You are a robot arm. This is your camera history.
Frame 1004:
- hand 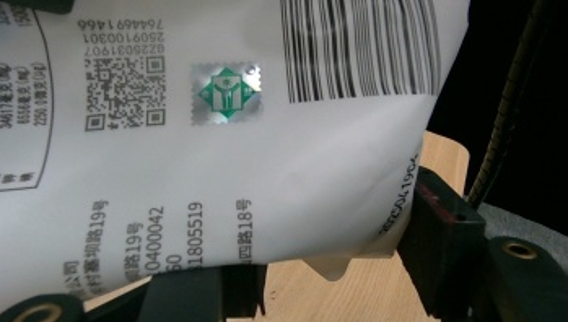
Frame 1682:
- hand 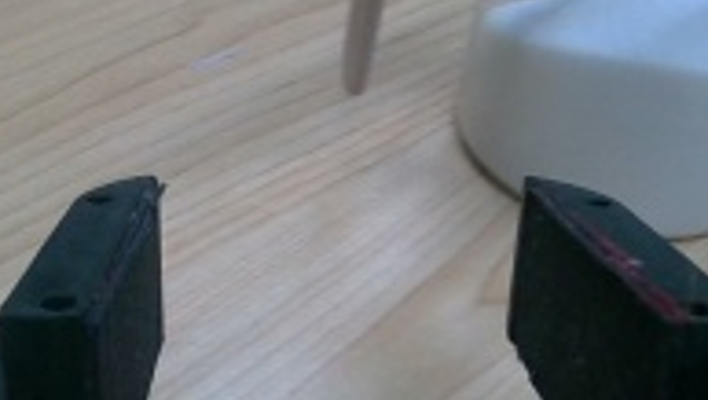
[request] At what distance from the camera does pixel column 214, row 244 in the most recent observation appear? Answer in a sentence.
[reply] The camera's distance to pixel column 214, row 244 in the most recent observation comes out to 7.0 in.
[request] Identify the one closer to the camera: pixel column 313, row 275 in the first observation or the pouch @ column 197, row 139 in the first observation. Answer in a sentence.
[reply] Between pixel column 313, row 275 in the first observation and the pouch @ column 197, row 139 in the first observation, the lens is nearest to the pouch @ column 197, row 139 in the first observation.
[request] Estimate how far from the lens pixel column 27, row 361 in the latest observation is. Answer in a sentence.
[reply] Pixel column 27, row 361 in the latest observation appears at a camera distance of 2.7 in.
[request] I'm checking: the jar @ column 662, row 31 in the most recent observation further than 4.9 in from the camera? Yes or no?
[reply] yes
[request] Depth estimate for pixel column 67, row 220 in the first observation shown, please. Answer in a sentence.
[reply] The camera's distance to pixel column 67, row 220 in the first observation shown comes out to 2.4 in.
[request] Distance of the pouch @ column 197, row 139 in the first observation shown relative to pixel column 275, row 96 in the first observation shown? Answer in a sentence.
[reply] The Euclidean distance from pixel column 275, row 96 in the first observation shown to the pouch @ column 197, row 139 in the first observation shown measures 0.6 in.
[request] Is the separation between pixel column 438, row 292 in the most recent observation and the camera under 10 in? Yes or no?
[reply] yes
